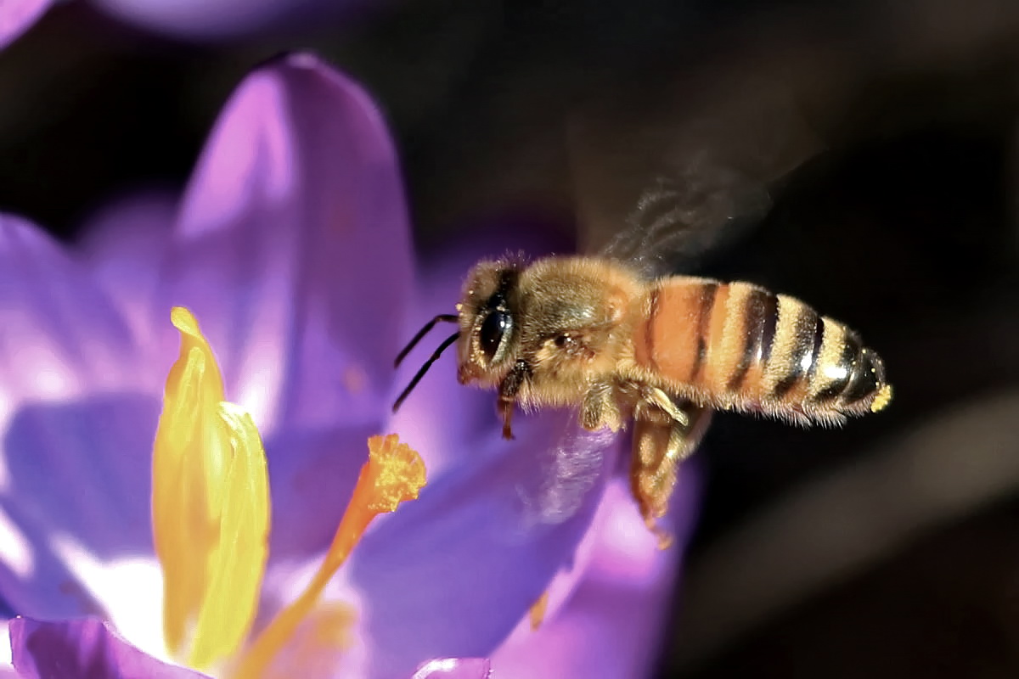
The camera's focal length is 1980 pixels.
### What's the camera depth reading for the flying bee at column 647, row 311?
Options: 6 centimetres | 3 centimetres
6 centimetres

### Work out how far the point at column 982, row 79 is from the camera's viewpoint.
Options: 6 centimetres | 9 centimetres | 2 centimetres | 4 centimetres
9 centimetres

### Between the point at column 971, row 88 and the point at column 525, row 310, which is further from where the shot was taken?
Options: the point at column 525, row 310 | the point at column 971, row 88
the point at column 971, row 88

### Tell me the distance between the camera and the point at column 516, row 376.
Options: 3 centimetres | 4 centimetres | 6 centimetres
6 centimetres

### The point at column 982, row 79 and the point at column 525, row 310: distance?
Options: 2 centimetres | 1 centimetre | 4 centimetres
4 centimetres

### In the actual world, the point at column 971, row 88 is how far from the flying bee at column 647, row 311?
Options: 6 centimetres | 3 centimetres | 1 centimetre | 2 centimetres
3 centimetres

